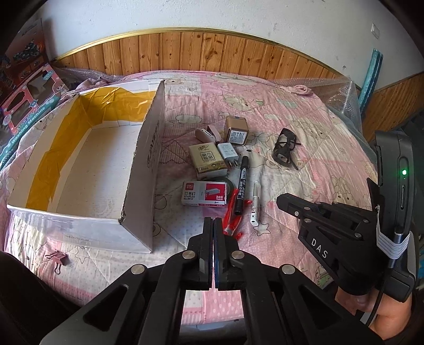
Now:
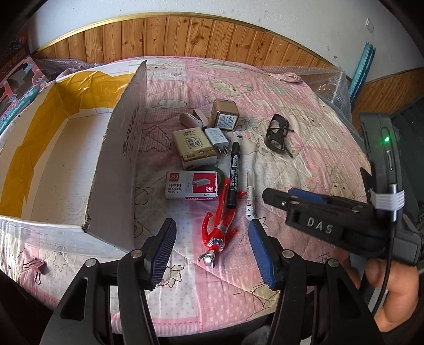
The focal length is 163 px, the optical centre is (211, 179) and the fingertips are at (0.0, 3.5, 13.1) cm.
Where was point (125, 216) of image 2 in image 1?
[146, 218]
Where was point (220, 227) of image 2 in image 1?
[227, 230]
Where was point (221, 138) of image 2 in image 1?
[231, 153]
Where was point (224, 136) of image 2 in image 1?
[235, 150]
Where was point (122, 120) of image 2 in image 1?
[146, 136]
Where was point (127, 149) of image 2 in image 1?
[150, 161]
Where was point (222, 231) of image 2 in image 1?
[229, 233]
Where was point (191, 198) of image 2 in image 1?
[203, 204]
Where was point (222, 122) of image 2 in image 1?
[233, 138]
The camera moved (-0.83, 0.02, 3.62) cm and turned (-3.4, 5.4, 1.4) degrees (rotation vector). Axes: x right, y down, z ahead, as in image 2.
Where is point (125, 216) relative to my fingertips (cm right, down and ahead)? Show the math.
Match in image 1: (146, 218)
Lens distortion: too large to triangulate
Estimated depth ≈ 15.4 cm
Right of the camera ≈ -9.3 cm
Down from the camera ≈ 3.9 cm
From the fingertips = (right, down, depth) − fingertips = (-9.3, 3.9, 15.4) − (0.0, 3.5, 13.1) = (-9.3, 0.4, 2.3) cm
Between the fingers? no
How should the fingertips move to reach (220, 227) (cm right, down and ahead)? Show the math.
Match in image 1: (227, 230)
Lens distortion: small
Corrected for the turn = (227, 230) rotated by (3.4, -5.4, -1.4) degrees = (213, 219)
Shift in y = 219 − 227 = -8 px, too small to triangulate
Estimated depth ≈ 19.3 cm
Right of the camera = (x − centre x) × depth / focal length = (220 − 211) × 19.3 / 163 = 1.1 cm
Down from the camera = (y − centre y) × depth / focal length = (227 − 179) × 19.3 / 163 = 5.7 cm
From the fingertips = (right, down, depth) − fingertips = (1.1, 5.7, 19.3) − (0.0, 3.5, 13.1) = (1.1, 2.2, 6.2) cm
Between the fingers? no
